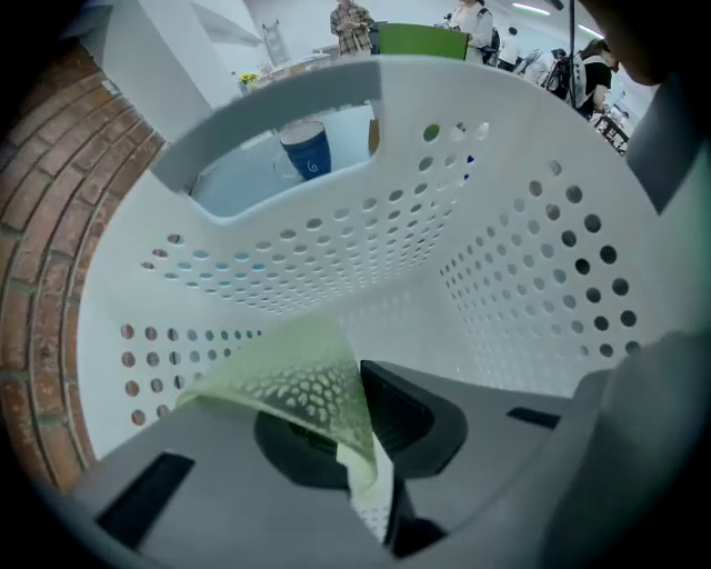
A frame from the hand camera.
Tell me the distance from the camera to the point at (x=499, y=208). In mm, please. 95
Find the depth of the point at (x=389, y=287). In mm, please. 230
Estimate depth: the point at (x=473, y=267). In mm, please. 148
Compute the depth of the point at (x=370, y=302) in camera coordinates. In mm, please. 233
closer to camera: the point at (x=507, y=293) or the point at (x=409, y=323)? point at (x=507, y=293)
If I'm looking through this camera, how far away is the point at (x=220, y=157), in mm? 379
